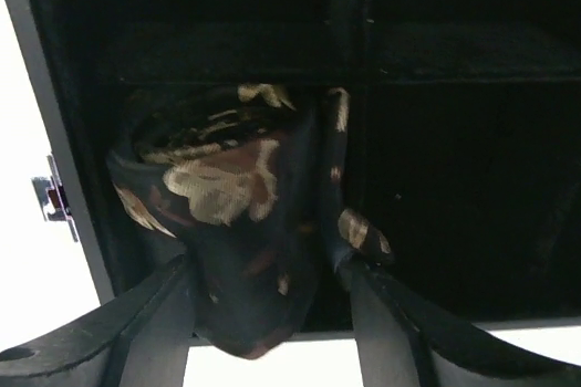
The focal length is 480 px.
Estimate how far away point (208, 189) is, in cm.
11.7
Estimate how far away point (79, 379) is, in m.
0.064
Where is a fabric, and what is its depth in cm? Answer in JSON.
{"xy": [225, 164], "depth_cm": 11.6}
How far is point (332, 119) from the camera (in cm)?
13.6
